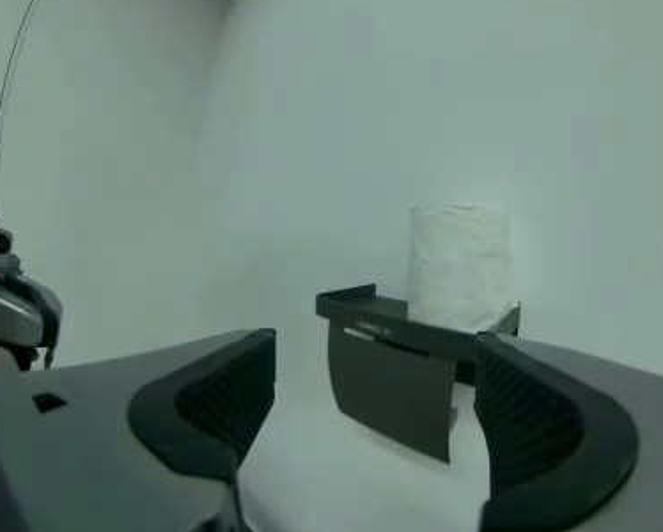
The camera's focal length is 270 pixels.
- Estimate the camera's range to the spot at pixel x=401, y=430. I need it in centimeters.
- The depth is 22.1 cm.
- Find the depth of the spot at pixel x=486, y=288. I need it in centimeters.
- The spot at pixel x=486, y=288 sits about 19.6 cm away.
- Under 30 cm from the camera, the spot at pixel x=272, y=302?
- no
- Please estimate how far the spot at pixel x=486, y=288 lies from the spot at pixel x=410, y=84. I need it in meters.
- Somewhere around 0.264 m.
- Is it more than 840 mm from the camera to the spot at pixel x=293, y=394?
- no
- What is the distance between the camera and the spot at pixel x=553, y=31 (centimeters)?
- About 14.1 cm from the camera.
